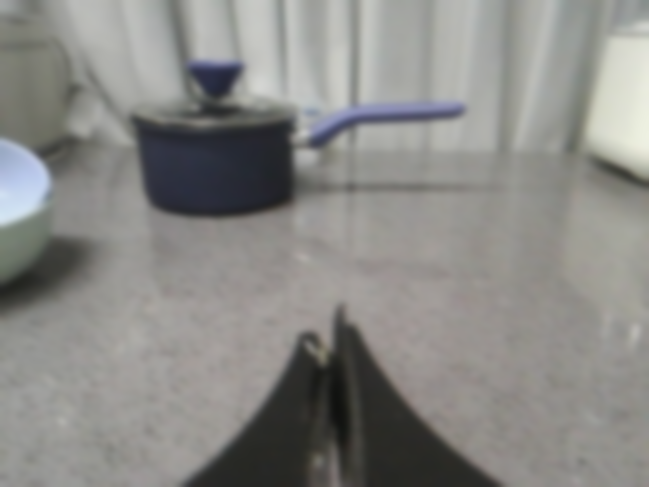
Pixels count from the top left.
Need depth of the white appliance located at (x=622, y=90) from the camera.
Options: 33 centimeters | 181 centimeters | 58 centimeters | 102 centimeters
58 centimeters
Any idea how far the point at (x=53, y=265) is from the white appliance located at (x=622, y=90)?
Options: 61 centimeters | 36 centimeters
61 centimeters
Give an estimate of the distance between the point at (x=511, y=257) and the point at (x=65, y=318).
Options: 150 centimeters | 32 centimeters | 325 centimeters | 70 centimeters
32 centimeters
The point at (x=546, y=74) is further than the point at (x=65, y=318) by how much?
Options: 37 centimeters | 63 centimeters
37 centimeters
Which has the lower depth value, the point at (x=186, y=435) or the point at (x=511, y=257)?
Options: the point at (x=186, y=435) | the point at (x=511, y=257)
the point at (x=186, y=435)
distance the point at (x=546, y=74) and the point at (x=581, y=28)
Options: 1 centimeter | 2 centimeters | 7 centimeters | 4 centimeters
7 centimeters
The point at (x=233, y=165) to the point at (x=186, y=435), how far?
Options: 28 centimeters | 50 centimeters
28 centimeters
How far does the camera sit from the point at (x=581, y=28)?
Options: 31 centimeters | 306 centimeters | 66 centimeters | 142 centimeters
66 centimeters
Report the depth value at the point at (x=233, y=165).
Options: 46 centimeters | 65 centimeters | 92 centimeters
46 centimeters
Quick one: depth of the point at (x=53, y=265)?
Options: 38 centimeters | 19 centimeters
38 centimeters
